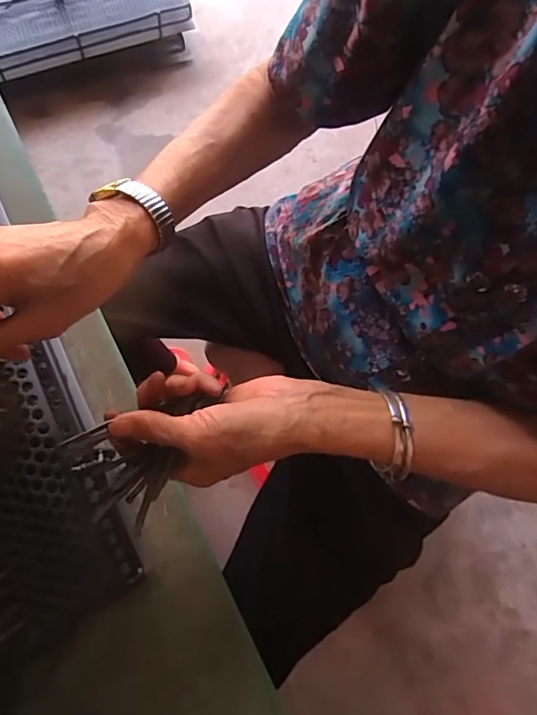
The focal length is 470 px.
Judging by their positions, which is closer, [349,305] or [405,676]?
[349,305]

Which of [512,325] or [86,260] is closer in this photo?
[86,260]

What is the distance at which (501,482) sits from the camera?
340 mm

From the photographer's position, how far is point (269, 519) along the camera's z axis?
0.534 metres

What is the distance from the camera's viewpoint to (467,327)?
1.056ft

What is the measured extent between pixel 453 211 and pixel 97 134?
1317 mm

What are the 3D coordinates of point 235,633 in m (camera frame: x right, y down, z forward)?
(-0.033, 0.227, 0.421)

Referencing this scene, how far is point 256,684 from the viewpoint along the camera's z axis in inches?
16.30

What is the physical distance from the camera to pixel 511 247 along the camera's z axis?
0.264 m

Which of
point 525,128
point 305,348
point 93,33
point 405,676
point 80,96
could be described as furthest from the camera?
point 80,96

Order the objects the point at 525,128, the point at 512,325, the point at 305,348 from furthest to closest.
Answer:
the point at 305,348 > the point at 512,325 > the point at 525,128

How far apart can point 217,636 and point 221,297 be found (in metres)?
0.339

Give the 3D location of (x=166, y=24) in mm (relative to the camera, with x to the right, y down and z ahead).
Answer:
(-284, -914, 1175)

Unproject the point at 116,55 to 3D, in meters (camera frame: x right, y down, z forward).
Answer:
(-0.452, -0.895, 1.260)

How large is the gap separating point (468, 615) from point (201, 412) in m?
0.950

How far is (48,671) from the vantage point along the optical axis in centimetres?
39.0

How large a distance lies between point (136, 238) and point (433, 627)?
3.316 feet

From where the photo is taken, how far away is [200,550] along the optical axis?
429mm

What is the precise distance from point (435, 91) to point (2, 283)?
258 millimetres

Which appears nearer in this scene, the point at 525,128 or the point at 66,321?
the point at 525,128

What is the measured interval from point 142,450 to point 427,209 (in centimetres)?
24.5

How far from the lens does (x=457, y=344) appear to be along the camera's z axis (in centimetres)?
33.7

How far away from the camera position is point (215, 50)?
1.306 metres
